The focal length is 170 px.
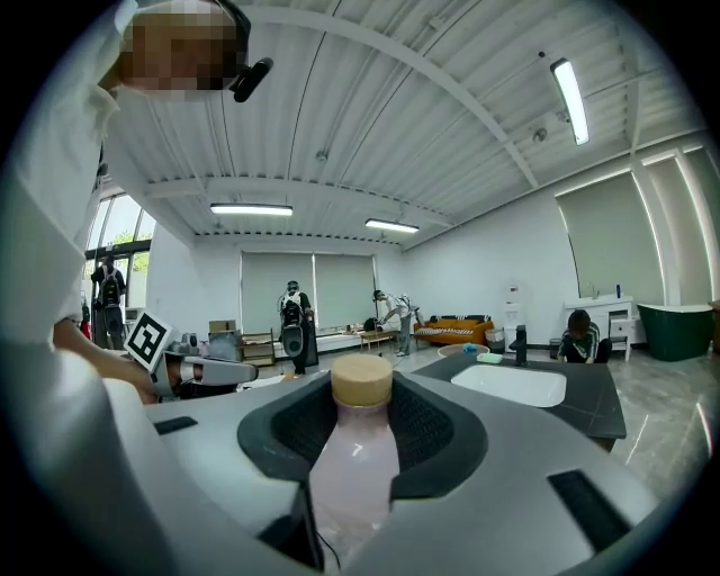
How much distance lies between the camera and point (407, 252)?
524.4 centimetres

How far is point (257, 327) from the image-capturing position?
3573 mm

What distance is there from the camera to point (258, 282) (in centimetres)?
367.7

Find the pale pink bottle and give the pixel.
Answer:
[354,461]

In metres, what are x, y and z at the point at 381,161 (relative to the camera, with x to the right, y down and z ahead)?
(0.234, -1.644, 1.892)

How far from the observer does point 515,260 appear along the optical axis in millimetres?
2511

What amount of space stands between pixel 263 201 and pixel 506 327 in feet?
15.355

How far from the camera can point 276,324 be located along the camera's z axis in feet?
12.382

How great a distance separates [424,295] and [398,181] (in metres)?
3.229

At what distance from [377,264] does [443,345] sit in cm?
282.0

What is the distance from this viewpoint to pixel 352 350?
13.567ft

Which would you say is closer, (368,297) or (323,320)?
(323,320)

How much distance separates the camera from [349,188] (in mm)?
2425

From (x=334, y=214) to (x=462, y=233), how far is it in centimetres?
288.3

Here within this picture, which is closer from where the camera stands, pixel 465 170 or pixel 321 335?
pixel 465 170

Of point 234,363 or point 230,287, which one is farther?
point 230,287

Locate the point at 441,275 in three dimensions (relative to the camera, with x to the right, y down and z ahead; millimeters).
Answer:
(2000, -352, 4148)

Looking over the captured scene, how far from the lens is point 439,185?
2.386 m
